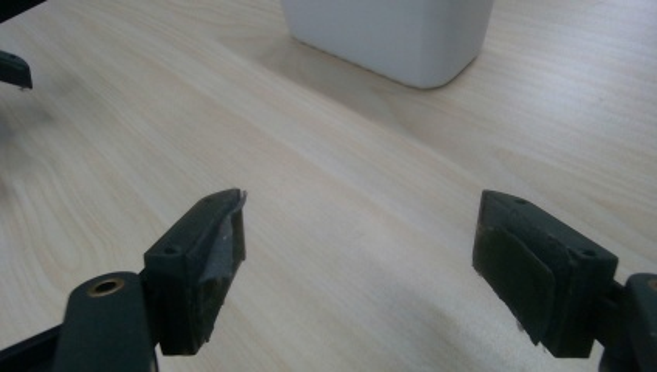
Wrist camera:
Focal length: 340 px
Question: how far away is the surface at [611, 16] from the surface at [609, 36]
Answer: About 0.024 m

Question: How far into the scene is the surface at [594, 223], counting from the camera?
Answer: About 0.153 m

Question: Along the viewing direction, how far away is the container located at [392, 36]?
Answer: About 0.196 m

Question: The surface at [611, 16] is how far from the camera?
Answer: About 0.232 m

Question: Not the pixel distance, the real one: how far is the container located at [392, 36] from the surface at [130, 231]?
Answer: About 0.187 m

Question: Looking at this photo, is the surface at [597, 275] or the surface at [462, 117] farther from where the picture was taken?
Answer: The surface at [462, 117]

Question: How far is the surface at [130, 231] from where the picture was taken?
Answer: About 0.189 m

